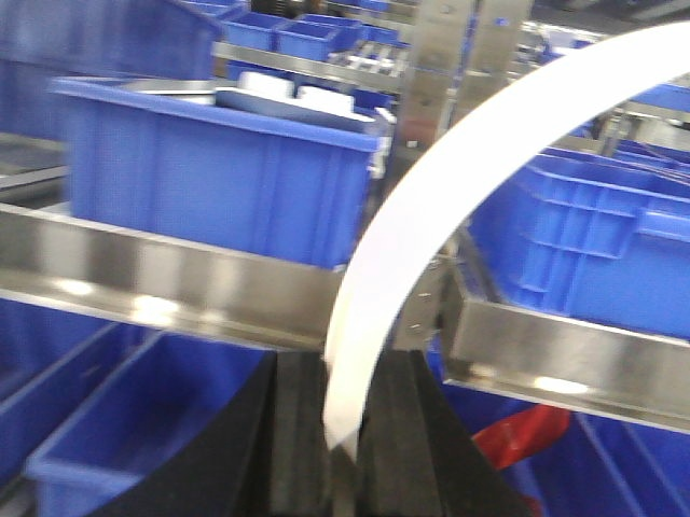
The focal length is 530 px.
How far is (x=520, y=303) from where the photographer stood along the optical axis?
604 millimetres

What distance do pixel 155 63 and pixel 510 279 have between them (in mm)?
710

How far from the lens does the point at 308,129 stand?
551mm

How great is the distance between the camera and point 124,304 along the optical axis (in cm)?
59.3

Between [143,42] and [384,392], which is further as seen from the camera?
[143,42]

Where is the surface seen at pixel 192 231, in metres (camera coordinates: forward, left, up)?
(0.591, 0.158, 0.005)

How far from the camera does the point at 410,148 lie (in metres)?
0.595

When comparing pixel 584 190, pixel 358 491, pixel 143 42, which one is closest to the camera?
pixel 358 491

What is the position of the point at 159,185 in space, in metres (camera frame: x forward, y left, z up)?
(0.585, 0.193, 0.054)

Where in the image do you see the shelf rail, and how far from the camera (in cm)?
[163,280], 59.5 cm

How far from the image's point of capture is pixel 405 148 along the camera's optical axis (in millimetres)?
597

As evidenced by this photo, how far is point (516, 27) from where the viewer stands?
0.575 m

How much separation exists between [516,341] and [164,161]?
0.426m

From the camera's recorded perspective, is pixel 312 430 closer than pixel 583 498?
Yes

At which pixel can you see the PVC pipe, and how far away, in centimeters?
[394, 238], 9.8 centimeters

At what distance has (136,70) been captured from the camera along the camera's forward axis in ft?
3.056

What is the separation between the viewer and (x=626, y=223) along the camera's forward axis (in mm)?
571

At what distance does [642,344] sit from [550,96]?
571mm

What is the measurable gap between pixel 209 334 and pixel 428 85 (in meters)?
0.355
